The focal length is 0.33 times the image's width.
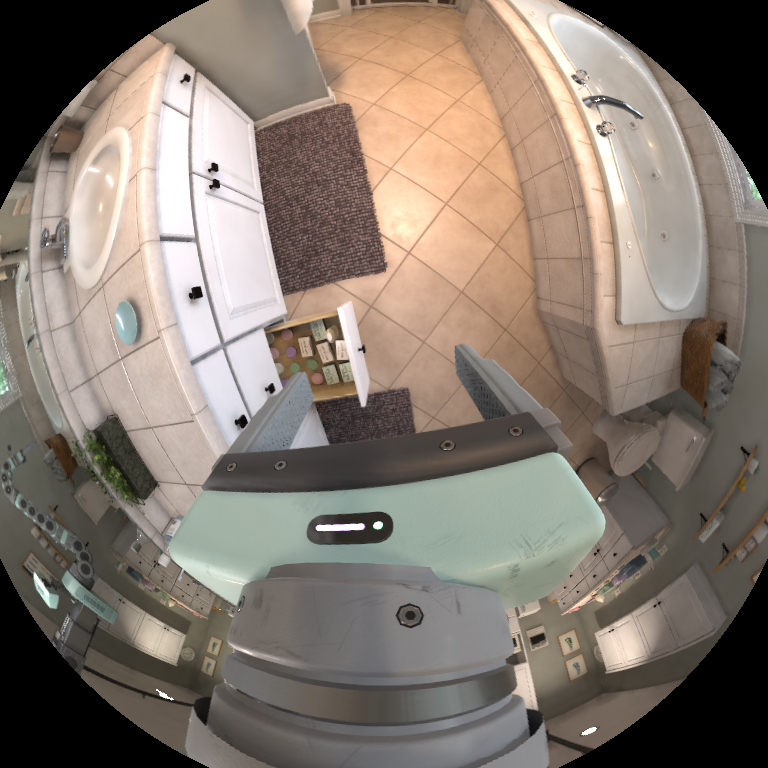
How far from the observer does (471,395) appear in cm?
14.8

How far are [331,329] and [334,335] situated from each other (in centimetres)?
2.7

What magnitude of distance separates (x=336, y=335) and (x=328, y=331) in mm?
68

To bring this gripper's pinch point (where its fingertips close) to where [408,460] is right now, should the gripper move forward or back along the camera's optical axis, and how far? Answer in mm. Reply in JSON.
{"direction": "back", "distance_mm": 120}

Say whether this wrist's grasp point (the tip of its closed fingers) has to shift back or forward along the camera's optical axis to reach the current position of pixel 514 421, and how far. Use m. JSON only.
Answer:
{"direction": "back", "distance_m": 0.116}

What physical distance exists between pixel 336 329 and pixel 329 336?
87 millimetres

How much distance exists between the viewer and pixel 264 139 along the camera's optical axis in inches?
29.73

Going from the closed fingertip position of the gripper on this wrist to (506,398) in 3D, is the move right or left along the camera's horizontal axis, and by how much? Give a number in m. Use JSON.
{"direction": "right", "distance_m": 0.055}

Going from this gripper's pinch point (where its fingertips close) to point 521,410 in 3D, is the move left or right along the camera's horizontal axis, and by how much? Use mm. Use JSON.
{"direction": "right", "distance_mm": 56}

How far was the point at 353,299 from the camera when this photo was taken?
1134 millimetres

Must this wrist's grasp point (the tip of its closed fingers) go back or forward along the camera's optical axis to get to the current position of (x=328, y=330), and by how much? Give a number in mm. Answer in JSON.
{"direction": "forward", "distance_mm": 780}

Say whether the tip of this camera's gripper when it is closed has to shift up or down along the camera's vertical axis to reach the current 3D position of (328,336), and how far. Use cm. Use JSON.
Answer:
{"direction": "up", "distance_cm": 17.8}

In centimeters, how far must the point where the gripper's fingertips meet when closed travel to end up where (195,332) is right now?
55.0

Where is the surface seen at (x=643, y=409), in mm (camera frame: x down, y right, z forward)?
(200, 2036, 1241)

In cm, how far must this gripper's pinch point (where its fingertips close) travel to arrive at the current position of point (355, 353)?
76.1

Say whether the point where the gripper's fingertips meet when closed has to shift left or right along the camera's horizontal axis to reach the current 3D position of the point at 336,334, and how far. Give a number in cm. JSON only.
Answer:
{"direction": "left", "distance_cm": 19.5}

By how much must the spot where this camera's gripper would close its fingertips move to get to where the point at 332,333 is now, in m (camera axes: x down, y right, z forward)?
(-0.190, -0.200, 0.786)

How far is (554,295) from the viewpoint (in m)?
0.937

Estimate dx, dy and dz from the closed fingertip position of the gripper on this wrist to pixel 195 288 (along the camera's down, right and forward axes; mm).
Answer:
(-215, -438, 265)

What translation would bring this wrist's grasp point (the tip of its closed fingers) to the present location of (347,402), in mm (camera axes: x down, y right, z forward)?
(107, -193, 1163)
